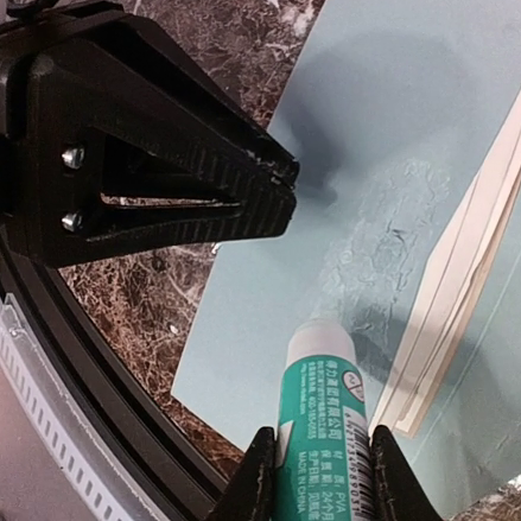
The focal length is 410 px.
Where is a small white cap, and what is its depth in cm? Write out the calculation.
Location: (321, 336)
Edge pixels: (290, 343), (352, 341)
Apparent size = √((352 − 290)² + (343 − 341)²) = 62 px
Physical size ≈ 1.8 cm
Depth = focal length × physical size ÷ apparent size = 410 × 1.8 ÷ 62 = 11.9 cm
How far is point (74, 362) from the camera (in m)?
0.212
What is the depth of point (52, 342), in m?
0.226
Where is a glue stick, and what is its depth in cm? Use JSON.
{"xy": [323, 478], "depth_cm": 6.9}
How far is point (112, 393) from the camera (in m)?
0.197
